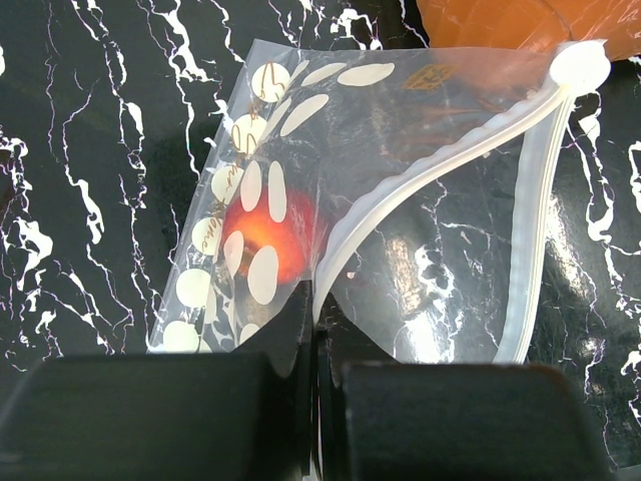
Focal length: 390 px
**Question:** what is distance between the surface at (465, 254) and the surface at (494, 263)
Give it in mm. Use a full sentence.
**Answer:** The direct distance between the surface at (465, 254) and the surface at (494, 263) works out to 23 mm.

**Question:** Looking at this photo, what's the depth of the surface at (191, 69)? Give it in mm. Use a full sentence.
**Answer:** Seen from the camera, the surface at (191, 69) lies at a depth of 304 mm.

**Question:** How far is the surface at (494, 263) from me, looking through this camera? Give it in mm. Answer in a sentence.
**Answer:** The distance from the camera to the surface at (494, 263) comes out to 293 mm.

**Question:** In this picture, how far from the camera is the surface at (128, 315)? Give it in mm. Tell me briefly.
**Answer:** The camera depth at the surface at (128, 315) is 308 mm.

